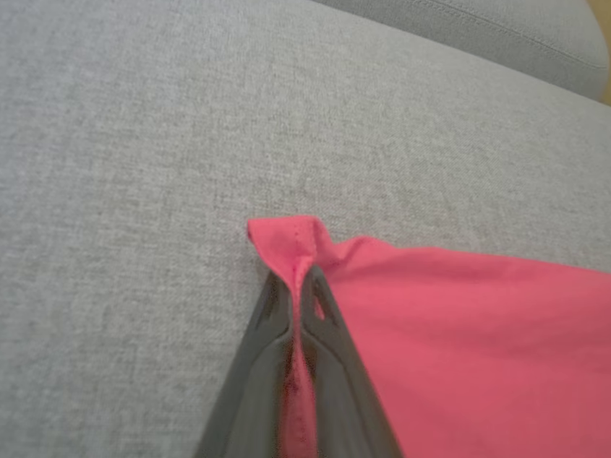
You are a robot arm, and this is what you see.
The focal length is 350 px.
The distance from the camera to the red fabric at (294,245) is 0.099 m.
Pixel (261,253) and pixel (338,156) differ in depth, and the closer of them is pixel (261,253).
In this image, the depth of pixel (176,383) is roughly 0.084 m.
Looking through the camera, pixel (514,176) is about 0.168 m away.
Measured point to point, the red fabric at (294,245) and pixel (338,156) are 0.053 m apart.
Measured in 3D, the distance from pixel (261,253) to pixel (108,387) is 0.049 m.
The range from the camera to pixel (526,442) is 0.099 m.
